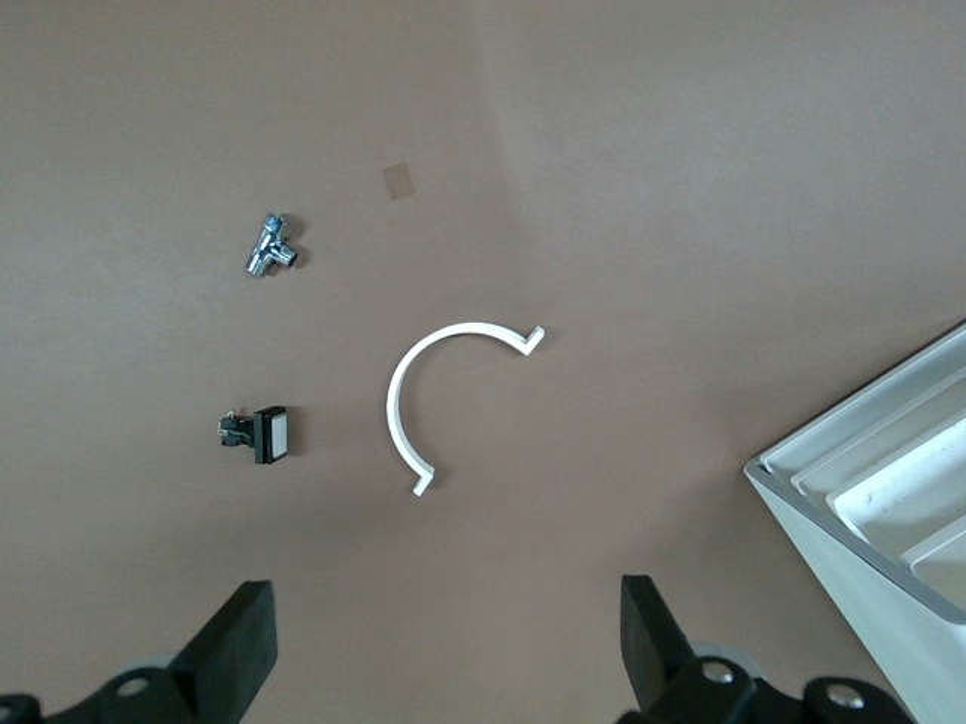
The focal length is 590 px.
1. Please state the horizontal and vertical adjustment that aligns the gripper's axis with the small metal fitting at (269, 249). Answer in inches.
left 7.4 in / up 5.4 in
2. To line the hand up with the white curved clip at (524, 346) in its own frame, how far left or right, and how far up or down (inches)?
right 1.7 in / up 2.0 in
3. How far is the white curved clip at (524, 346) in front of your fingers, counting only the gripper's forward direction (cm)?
38.2 cm
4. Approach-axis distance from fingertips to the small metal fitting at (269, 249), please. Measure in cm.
38.0 cm
